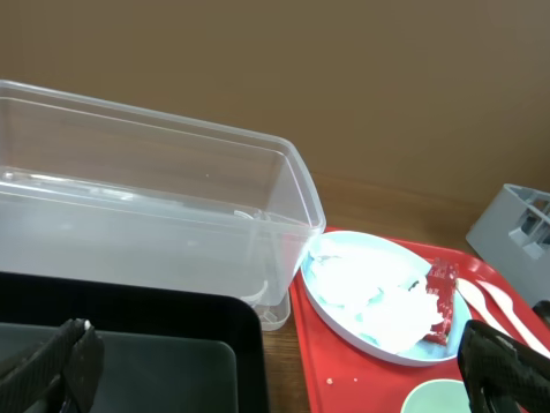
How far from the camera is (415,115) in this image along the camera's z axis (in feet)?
2.05

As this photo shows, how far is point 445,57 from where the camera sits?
0.58m

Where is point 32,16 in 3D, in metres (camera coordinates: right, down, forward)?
(-0.308, -0.241, 0.477)

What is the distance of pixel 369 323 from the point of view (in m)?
0.35

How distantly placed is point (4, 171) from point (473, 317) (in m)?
0.53

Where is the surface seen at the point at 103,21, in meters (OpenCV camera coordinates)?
(-0.225, -0.242, 0.491)

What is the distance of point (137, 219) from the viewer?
0.26m

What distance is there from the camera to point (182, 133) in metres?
0.41

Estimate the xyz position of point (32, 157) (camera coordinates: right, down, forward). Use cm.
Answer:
(-25.9, -5.2, 40.2)

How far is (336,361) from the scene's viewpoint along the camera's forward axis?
31.2cm

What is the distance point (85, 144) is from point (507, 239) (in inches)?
21.56

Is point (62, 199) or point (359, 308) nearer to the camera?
point (62, 199)

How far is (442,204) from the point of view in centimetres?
68.6

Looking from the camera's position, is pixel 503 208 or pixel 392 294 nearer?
pixel 392 294

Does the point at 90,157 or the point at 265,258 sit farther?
the point at 90,157

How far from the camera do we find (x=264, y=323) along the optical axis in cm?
32.4

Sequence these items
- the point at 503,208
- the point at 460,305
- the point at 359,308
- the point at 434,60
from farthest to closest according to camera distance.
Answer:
the point at 434,60
the point at 503,208
the point at 460,305
the point at 359,308

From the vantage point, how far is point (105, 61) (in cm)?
51.7

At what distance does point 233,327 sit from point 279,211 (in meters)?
0.15

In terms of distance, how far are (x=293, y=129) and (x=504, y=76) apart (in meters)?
0.36

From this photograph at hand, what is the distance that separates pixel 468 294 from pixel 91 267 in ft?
1.32

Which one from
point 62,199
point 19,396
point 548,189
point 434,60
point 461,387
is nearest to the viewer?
point 19,396

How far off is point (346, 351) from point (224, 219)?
163mm
